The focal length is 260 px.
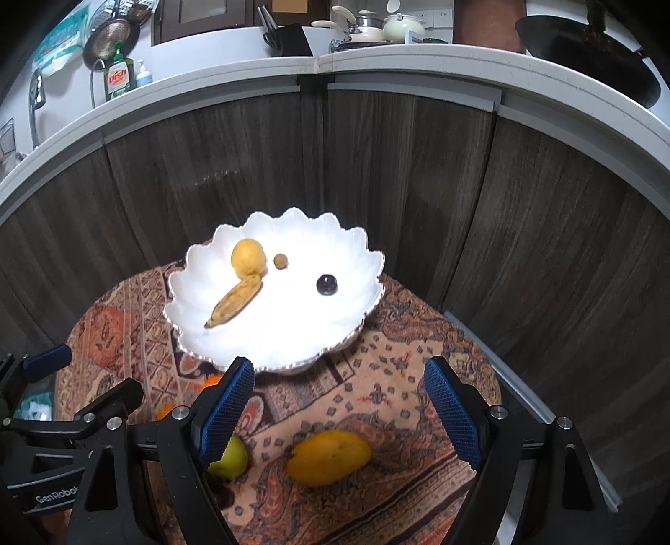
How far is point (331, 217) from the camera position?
392 mm

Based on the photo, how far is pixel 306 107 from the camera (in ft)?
1.460

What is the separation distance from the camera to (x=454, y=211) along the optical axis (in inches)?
12.20

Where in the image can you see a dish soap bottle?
(118, 78)

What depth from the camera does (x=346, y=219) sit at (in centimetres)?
55.4

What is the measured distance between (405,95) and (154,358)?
19.82 inches

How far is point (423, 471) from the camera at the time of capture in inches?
7.76

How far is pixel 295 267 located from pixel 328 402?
0.218 metres

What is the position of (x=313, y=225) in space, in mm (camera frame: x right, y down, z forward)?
(-40, -100, 404)

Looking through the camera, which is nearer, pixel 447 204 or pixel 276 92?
pixel 447 204

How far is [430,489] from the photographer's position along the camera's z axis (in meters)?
0.182

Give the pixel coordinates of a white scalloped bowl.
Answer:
(347,318)

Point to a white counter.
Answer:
[377,63]

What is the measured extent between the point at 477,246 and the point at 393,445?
0.861ft

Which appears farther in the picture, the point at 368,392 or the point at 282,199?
the point at 282,199

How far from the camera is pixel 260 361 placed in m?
0.284

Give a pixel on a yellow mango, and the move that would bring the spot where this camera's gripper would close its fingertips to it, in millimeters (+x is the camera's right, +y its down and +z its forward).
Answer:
(330, 457), offset (-8, 107, 57)

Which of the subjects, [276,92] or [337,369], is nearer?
[337,369]

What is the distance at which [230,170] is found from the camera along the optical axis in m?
0.448

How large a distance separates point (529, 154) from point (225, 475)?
0.434 m

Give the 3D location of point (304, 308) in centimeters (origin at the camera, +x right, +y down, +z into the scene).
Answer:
(-4.7, 2.7, 34.5)

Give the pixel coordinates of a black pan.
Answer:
[586, 51]
